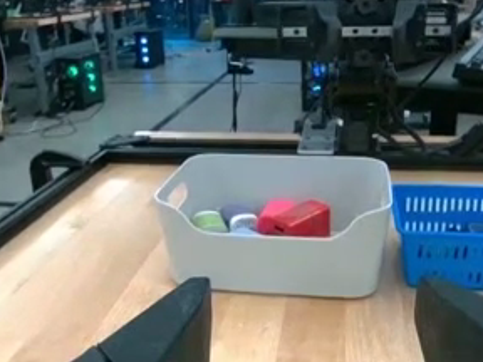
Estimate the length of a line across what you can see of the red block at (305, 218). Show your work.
True size ≈ 5.2 cm
Edges: (272, 218), (329, 218)
Apparent size = 329 - 272 = 57 px
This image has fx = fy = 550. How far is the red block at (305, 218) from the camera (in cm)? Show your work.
Depth = focal length × true size / apparent size = 550 × 5.2 / 57 = 50.2 cm
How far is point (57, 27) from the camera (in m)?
4.587
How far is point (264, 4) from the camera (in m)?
1.179
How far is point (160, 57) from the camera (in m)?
5.259
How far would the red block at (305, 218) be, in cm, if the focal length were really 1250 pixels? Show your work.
Depth = focal length × true size / apparent size = 1250 × 5.2 / 57 = 114.0 cm
